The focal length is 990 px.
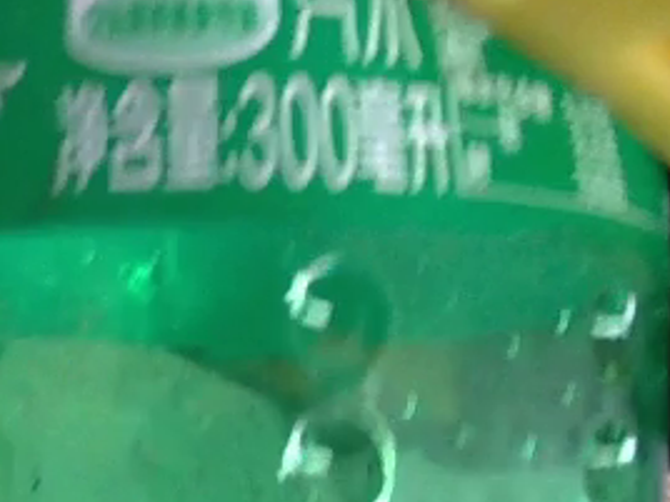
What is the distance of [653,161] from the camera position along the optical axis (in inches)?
2.66

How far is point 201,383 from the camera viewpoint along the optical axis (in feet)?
0.171

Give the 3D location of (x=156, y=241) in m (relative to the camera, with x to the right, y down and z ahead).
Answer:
(-0.009, -0.001, 0.051)

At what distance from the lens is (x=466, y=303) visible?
0.056m

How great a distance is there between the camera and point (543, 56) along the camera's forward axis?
6.0 cm

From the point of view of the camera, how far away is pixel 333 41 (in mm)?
54

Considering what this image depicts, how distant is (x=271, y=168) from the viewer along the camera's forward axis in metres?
0.052

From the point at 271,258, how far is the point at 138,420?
0.037 feet

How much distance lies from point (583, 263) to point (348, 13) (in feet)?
0.066

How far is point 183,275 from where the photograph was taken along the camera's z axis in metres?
0.051

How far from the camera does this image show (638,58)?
0.059 m

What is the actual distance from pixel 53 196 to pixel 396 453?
0.077 feet

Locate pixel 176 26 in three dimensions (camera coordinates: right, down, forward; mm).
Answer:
(-9, -12, 52)

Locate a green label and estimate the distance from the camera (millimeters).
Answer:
[238,66], 53 millimeters
